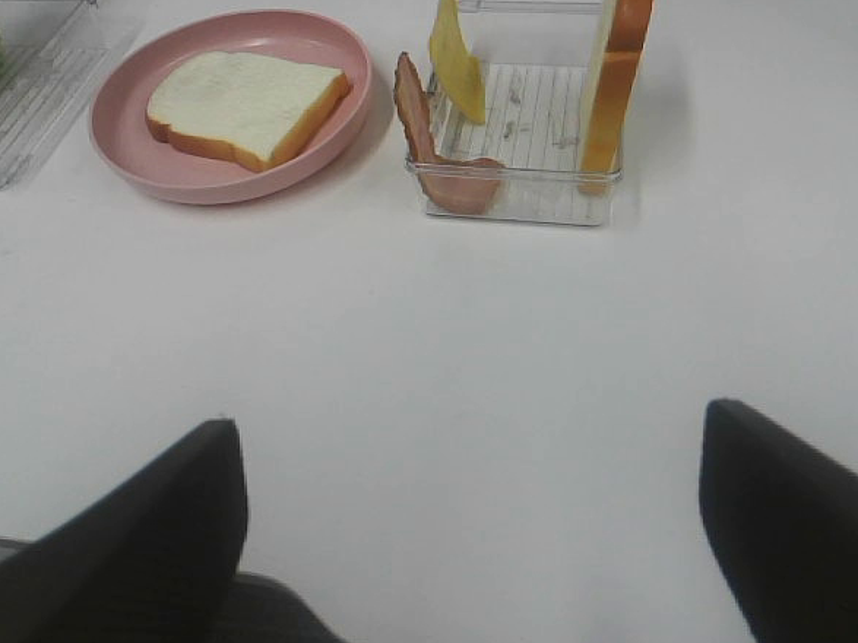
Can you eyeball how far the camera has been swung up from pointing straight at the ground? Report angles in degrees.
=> 36 degrees
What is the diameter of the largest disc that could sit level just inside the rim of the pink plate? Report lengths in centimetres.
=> 19.7 centimeters
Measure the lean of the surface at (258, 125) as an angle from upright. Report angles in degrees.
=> 87 degrees
